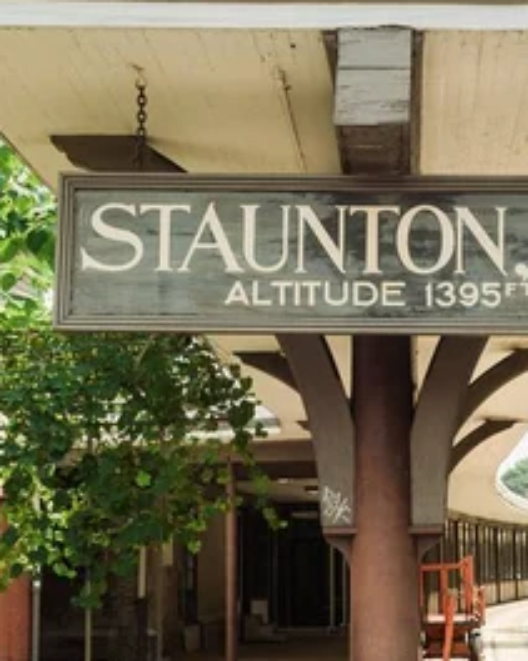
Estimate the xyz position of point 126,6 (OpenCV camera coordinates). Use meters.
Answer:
(-0.42, -1.01, 3.86)

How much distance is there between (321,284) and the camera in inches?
138

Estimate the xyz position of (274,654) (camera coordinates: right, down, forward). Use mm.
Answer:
(174, 6503, 22818)

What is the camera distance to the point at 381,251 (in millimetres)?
3525

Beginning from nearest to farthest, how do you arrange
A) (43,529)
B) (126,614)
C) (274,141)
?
(274,141)
(43,529)
(126,614)

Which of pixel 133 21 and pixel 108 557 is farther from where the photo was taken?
pixel 108 557

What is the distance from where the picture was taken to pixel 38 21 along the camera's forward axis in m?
3.89

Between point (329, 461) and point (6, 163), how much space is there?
12.5 ft

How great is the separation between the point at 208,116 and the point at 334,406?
125 centimetres

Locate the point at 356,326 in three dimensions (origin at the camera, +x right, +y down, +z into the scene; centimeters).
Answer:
(27, -1, 341)

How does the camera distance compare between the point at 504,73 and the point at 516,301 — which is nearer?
the point at 516,301

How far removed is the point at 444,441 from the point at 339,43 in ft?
5.68

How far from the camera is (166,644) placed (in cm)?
2134

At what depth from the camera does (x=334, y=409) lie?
482 cm

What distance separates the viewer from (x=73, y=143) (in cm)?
487

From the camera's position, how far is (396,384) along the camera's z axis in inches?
194

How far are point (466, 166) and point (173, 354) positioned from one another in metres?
2.76

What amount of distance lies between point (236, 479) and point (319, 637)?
1218 cm

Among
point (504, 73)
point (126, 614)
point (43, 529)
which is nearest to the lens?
point (504, 73)

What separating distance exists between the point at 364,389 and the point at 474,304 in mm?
1559

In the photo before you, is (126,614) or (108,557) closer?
(108,557)

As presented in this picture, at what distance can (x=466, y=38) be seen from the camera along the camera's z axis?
12.7 feet

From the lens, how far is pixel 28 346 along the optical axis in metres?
7.15
